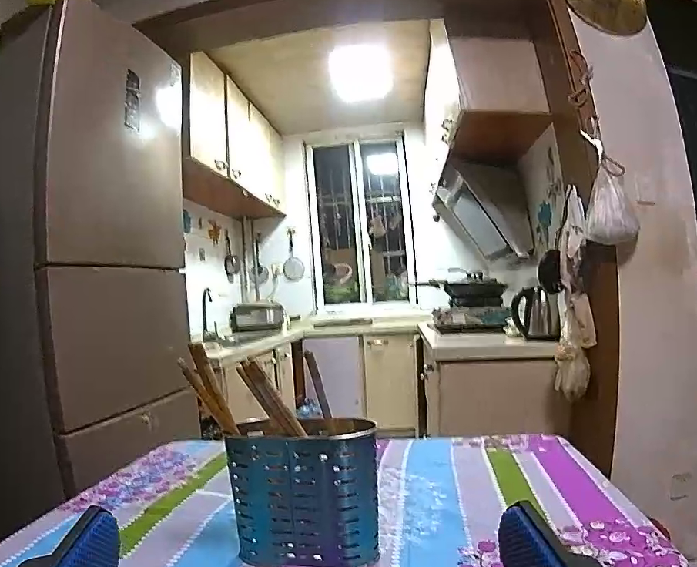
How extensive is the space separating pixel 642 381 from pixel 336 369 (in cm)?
212.5

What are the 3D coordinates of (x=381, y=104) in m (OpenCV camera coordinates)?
(0.250, -1.280, 3.209)

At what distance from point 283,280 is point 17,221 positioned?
9.222ft

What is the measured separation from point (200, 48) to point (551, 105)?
139.3cm

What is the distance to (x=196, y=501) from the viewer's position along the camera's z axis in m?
0.57

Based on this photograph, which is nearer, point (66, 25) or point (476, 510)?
point (476, 510)

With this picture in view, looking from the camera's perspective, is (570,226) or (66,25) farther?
(570,226)

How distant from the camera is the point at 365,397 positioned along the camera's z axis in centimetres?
311.0

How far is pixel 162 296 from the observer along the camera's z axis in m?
1.22

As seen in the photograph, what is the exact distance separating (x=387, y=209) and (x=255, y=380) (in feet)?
11.24

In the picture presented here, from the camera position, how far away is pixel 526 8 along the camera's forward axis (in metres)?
1.53

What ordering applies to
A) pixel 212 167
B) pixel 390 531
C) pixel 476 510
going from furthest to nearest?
pixel 212 167 → pixel 476 510 → pixel 390 531

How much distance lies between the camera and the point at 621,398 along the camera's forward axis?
1.29 metres

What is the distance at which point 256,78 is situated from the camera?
264.7 centimetres

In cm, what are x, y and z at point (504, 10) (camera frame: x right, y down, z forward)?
(61.7, -109.0, 156.8)

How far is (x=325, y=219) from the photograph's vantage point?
374.4cm

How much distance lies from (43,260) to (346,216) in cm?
302.3

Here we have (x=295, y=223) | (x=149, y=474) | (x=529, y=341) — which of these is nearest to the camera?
(x=149, y=474)

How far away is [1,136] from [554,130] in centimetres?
185.3

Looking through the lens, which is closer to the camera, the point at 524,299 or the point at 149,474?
the point at 149,474

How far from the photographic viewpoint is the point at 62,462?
2.618 feet

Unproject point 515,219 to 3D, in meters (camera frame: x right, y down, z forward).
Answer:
(0.819, -0.332, 2.229)

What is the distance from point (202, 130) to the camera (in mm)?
2102
